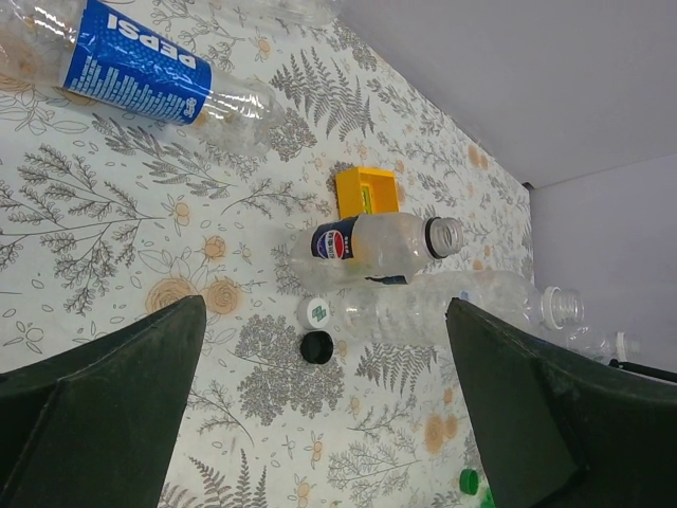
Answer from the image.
Toward the white cap seen at (313, 314): must the blue label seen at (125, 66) shift left or right in the frame? -> right
The bottle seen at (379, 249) and the black cap seen at (315, 344): which one is closer to the gripper's fingertips? -> the bottle
Relative to the camera, is the blue label closer or farther than the black cap seen at (315, 344)? -> closer
Is the blue label farther from the camera than the white cap seen at (313, 314)? Answer farther if so, closer if not. -> closer
in the photo, does the white cap seen at (313, 314) have to go down or up to get to the blue label? -> up
